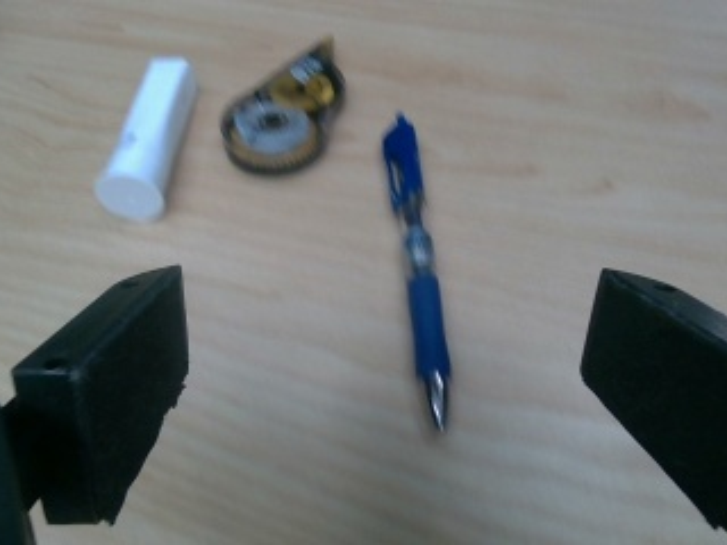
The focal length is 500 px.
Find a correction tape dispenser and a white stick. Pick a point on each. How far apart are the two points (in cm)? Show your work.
Correction tape dispenser: pixel (282, 107), depth ≈ 22.8 cm
White stick: pixel (151, 137), depth ≈ 20.7 cm
Difference in the image plane ≈ 5.7 cm
Depth difference = 22.8 − 20.7 = 2.1 cm
Total distance = √(difference in the image plane² + depth difference²) = √(5.7² + 2.1²) = 6.1 cm
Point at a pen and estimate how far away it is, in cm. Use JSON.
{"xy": [428, 312], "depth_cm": 17.0}
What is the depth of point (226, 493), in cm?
14.7
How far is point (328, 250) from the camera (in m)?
0.198
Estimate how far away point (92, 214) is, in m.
0.213
